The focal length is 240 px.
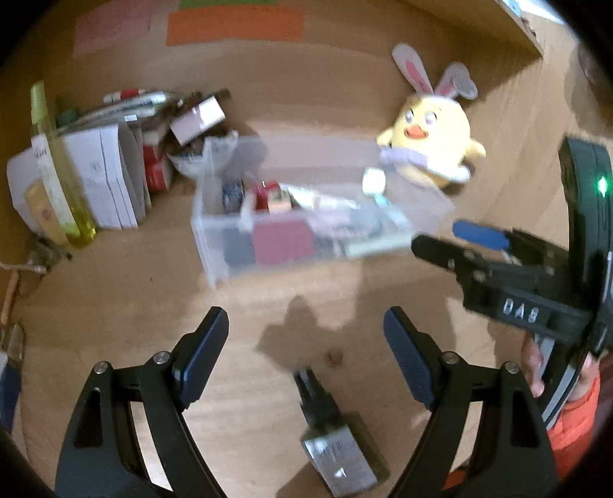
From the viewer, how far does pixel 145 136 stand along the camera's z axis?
0.216 m

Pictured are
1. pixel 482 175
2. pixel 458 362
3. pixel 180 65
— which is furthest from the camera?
pixel 482 175

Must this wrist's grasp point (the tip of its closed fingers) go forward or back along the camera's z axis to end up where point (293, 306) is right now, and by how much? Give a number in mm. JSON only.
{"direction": "forward", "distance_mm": 71}

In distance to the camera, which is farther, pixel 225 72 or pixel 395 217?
pixel 225 72

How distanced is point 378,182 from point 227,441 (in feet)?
1.123

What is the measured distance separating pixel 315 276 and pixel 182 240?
0.152 m

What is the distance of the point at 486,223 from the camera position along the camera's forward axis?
0.345 m

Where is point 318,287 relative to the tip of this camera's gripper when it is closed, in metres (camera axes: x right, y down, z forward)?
(0.013, 0.002, 0.089)

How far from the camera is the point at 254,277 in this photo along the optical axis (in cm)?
21.7

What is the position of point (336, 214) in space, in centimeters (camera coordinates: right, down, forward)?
(2.4, -2.7, 18.2)

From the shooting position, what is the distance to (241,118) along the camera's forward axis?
0.337 meters

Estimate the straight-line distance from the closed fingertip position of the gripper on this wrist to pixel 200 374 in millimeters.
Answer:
70

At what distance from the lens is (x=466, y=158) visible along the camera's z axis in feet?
1.130

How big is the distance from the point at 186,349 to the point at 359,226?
0.560 feet

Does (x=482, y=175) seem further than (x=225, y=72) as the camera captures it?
Yes

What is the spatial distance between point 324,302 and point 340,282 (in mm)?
30

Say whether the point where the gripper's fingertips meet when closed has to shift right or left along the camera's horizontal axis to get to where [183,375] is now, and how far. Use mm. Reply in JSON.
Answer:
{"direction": "left", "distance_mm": 41}

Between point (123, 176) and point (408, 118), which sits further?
point (408, 118)

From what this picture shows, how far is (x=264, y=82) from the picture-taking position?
303 mm

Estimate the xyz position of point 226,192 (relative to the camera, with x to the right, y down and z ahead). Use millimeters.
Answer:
(-101, -71, 283)

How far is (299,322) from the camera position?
19.2 centimetres

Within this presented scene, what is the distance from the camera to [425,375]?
64 mm

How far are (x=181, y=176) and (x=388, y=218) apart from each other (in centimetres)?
30.5

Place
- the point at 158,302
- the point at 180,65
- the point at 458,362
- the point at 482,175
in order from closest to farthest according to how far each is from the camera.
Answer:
the point at 458,362, the point at 158,302, the point at 180,65, the point at 482,175

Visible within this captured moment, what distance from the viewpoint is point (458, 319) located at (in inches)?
8.16

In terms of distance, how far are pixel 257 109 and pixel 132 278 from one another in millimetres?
311

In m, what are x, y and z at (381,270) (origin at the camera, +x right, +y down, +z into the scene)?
(0.082, 0.024, 0.244)
